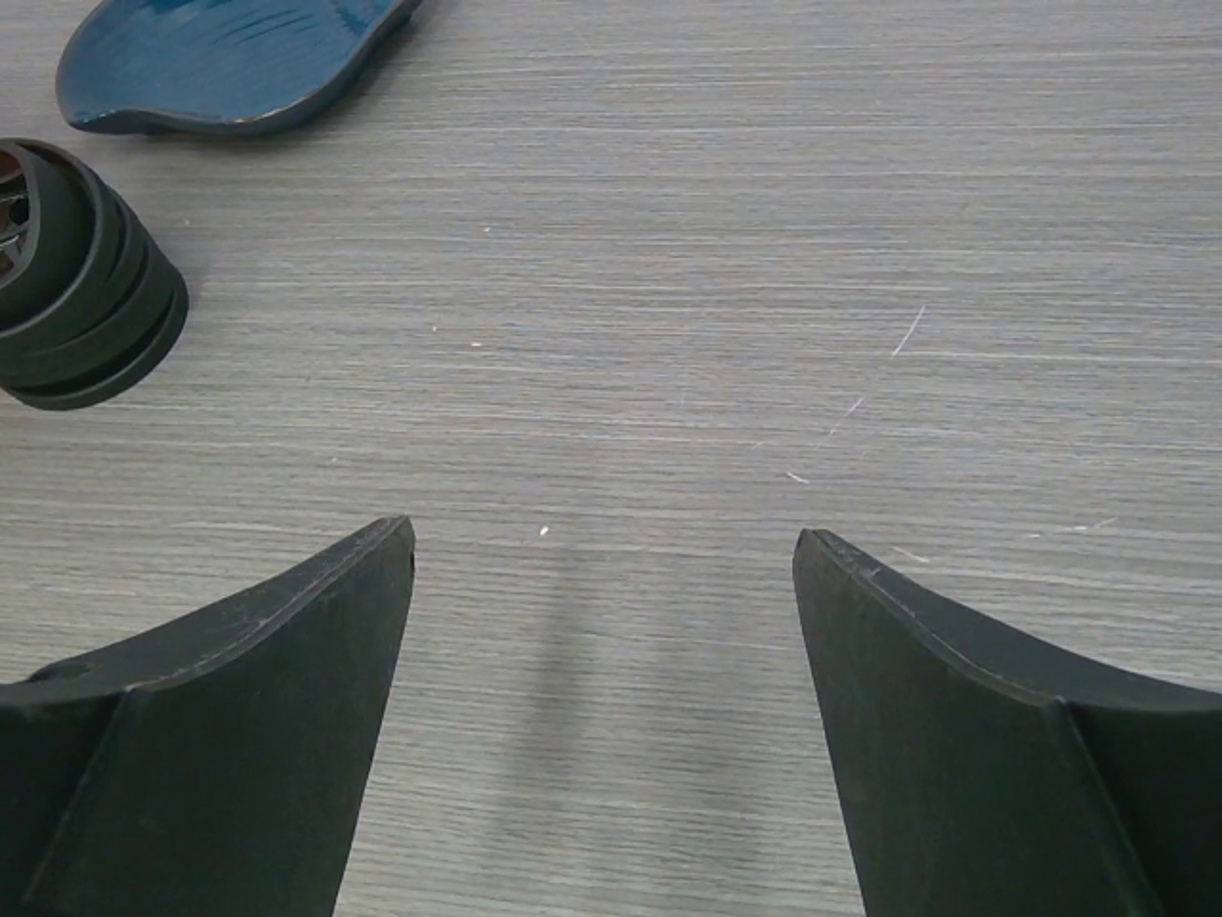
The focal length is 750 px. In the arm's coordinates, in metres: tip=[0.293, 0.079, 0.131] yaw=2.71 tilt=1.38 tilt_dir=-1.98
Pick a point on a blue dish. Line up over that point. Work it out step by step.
Blue dish: pixel (146, 65)
Going straight down, the gripper lands at: (645, 677)
Gap right in the picture ≈ -0.259 m
Gap up in the picture ≈ 0.317 m
Picture right, in the arm's axes = (cos(yaw), sin(yaw)) = (cos(2.71), sin(2.71)) = (-0.908, 0.418)
Picture up, in the arm's axes = (-sin(yaw), cos(yaw)) = (-0.418, -0.908)
Move = gap right × picture right + gap up × picture up = -0.259 × (-0.908, 0.418) + 0.317 × (-0.418, -0.908) = (0.103, -0.396) m
Goal = tip + move = (0.293, 0.079) + (0.103, -0.396) = (0.396, -0.317) m
Distance to move = √(0.103² + (-0.396)²) = 0.409 m
Lined up before the move (within 0.02 m)? 0.409 ≥ 0.02, so no
